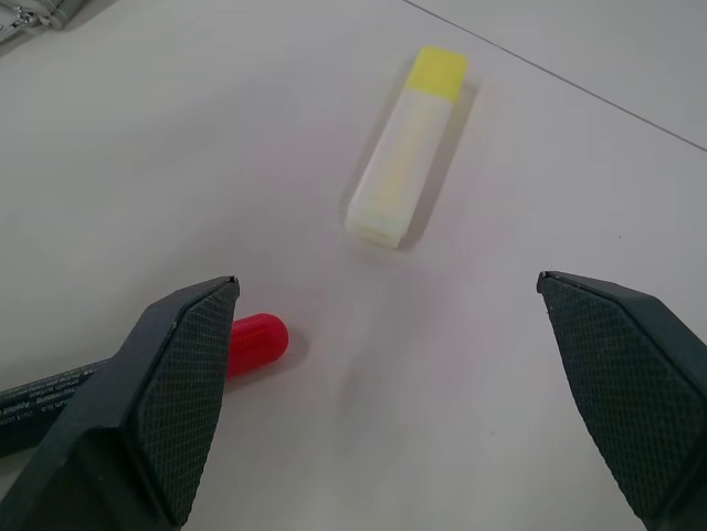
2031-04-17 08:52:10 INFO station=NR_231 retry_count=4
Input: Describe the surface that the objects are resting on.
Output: They are resting on a smooth, plain white surface with a thin dark line across one corner.
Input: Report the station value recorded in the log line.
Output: The station recorded in the log line is NR_231.
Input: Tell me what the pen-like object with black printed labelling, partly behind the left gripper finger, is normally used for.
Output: Writing or drawing
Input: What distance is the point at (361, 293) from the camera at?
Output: 161 mm from the camera.
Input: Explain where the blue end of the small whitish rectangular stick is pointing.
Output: The whitish stick has no blue end; its coloured end is yellow, and it points toward the top of the photo.
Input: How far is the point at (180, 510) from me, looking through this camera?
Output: Its depth is about 65 mm.
